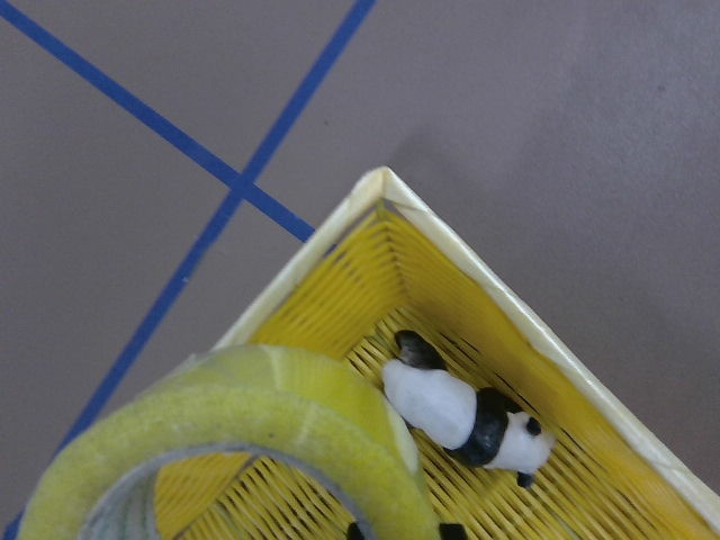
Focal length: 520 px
Question: how far away is the spot at pixel 568,345 from the camera in this shot
Answer: 268 mm.

Question: If I'm looking through this camera, how far away is the spot at pixel 605,153?
Answer: 270 mm.

Question: Compute the depth of the spot at pixel 78,311 in camera coordinates.
Answer: 320 mm.

Question: Let me know the depth of the spot at pixel 246,213.
Answer: 303 mm.

Question: Please tell me the depth of the spot at pixel 614,180 as seen from the camera.
Answer: 268 mm.

Question: So how far away from us is the spot at pixel 197,335 in this picture?
Answer: 305 mm.

Question: So how far away from us is the spot at pixel 558,173 in this picture?
Answer: 274 mm.

